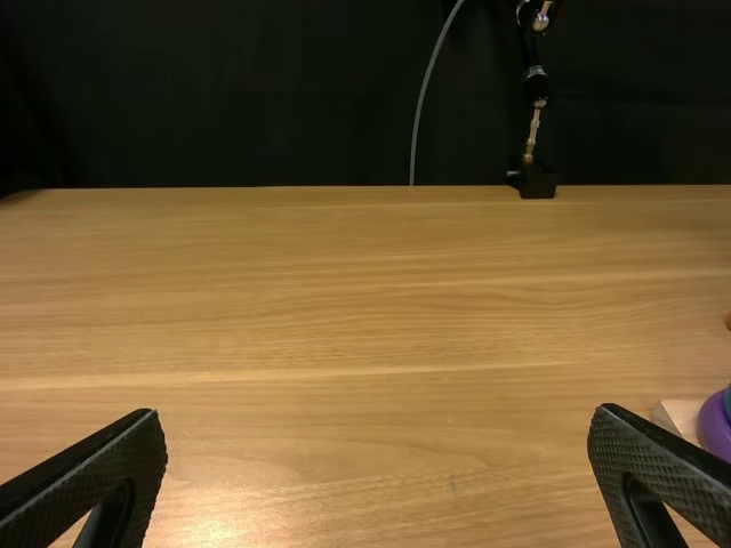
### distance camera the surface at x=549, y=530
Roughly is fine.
The depth at the surface at x=549, y=530 is 22 cm.

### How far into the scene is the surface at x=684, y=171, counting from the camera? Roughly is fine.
Seen from the camera, the surface at x=684, y=171 lies at a depth of 76 cm.

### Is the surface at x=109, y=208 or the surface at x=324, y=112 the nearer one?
For the surface at x=109, y=208 versus the surface at x=324, y=112, closer to the camera is the surface at x=109, y=208.

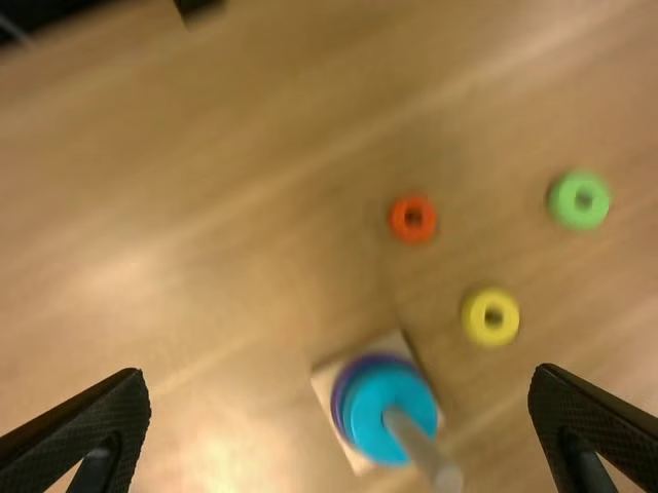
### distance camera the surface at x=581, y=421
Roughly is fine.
The depth at the surface at x=581, y=421 is 6 cm.

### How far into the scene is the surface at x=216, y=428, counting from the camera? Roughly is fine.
Seen from the camera, the surface at x=216, y=428 lies at a depth of 33 cm.

